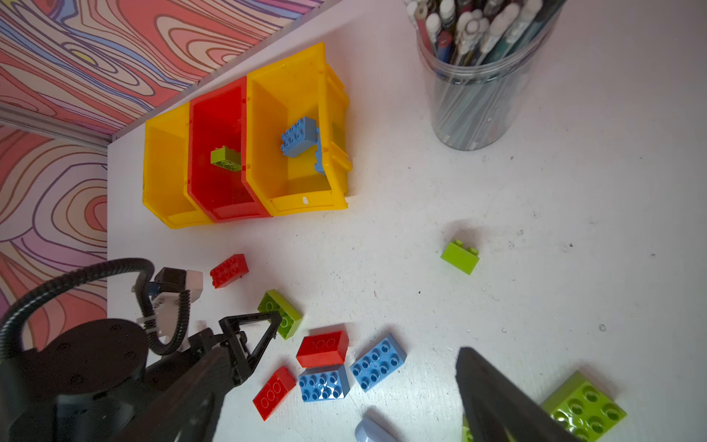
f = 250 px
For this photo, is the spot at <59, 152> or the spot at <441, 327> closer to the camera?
spot at <441, 327>

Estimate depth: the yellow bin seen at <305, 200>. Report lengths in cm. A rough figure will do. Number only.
32

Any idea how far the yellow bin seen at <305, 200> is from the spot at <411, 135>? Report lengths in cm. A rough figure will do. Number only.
16

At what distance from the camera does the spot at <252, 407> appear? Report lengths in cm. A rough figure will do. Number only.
39

